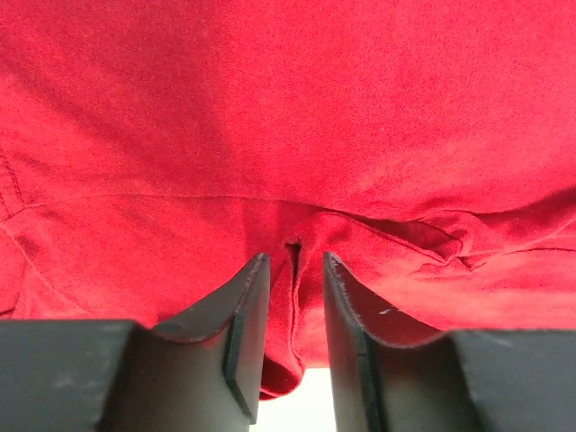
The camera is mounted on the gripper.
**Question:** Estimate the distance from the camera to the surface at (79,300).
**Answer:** 18.5 centimeters.

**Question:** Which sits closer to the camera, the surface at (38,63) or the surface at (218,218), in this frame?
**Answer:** The surface at (38,63).

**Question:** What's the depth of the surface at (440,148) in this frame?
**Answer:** 16.4 centimeters.

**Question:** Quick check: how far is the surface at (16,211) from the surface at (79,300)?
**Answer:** 5.5 centimeters.

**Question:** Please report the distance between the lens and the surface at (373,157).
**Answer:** 16.1 centimeters.

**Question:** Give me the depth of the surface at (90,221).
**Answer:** 16.7 centimeters.

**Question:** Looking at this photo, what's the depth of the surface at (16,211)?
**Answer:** 15.9 centimeters.

